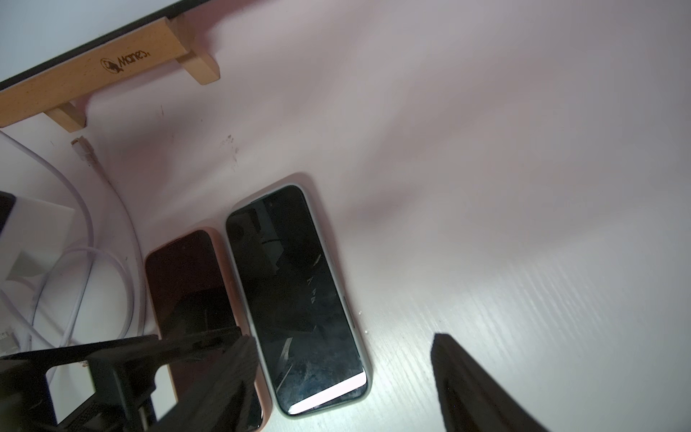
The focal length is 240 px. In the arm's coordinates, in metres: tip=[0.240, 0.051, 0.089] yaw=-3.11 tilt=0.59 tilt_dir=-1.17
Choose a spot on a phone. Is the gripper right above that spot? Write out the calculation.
Phone: pixel (313, 359)
Going straight down, the gripper lands at: (369, 297)
Error right in the picture ≈ -0.039 m
Error up in the picture ≈ -0.041 m
Picture right, in the arm's axes = (cos(yaw), sin(yaw)) = (cos(-3.11), sin(-3.11)) = (-1.000, -0.032)
Picture up, in the arm's axes = (-sin(yaw), cos(yaw)) = (0.032, -1.000)
Move = error right * picture right + error up * picture up = -0.039 * (-1.000, -0.032) + (-0.041) * (0.032, -1.000) = (0.038, 0.042) m
New position = tip + move = (0.240, 0.051) + (0.038, 0.042) = (0.278, 0.093) m
Length of the move = sqrt(0.038^2 + 0.042^2) = 0.057 m
Lined up (within 0.02 m)? 0.057 >= 0.02, so no
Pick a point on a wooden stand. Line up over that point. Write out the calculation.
Wooden stand: pixel (159, 42)
Going straight down, the gripper lands at: (369, 297)
Error right in the picture ≈ -0.130 m
Error up in the picture ≈ 0.158 m
Picture right, in the arm's axes = (cos(yaw), sin(yaw)) = (cos(-3.11), sin(-3.11)) = (-1.000, -0.032)
Picture up, in the arm's axes = (-sin(yaw), cos(yaw)) = (0.032, -1.000)
Move = error right * picture right + error up * picture up = -0.130 * (-1.000, -0.032) + 0.158 * (0.032, -1.000) = (0.135, -0.154) m
New position = tip + move = (0.240, 0.051) + (0.135, -0.154) = (0.375, -0.103) m
Length of the move = sqrt(0.135^2 + (-0.154)^2) = 0.205 m
Already lined up (within 0.02 m)? 0.205 >= 0.02, so no
